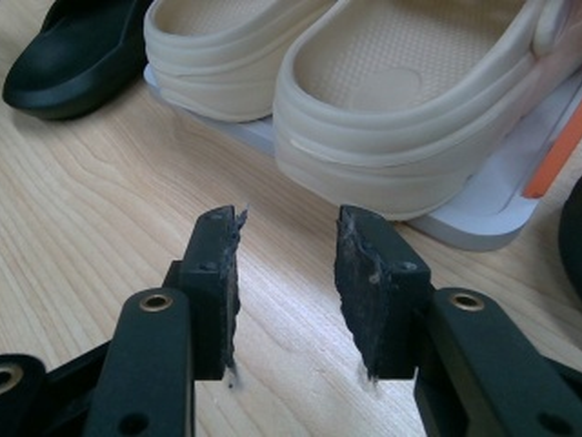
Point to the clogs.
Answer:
[379, 110]

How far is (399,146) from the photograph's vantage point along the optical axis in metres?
0.139

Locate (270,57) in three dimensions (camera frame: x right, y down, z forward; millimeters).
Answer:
(-10, -79, 192)

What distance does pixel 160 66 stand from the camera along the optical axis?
0.194 meters

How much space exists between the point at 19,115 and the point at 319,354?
0.865 feet

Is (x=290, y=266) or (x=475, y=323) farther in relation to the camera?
(x=290, y=266)

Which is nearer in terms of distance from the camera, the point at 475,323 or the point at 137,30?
the point at 475,323

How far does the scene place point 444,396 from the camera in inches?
2.77

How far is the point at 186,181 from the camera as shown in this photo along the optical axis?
0.698 ft

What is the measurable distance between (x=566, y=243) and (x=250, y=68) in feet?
0.493

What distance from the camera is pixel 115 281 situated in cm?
18.1

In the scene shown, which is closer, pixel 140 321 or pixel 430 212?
pixel 140 321

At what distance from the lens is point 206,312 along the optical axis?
7.5cm

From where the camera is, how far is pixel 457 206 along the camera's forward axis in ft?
0.574

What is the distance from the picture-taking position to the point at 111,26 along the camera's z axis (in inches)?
10.58

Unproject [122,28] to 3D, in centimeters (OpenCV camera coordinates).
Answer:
(-11.6, -13.1, 26.2)

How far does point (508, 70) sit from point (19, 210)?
0.811 ft

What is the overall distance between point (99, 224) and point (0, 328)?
0.215 ft
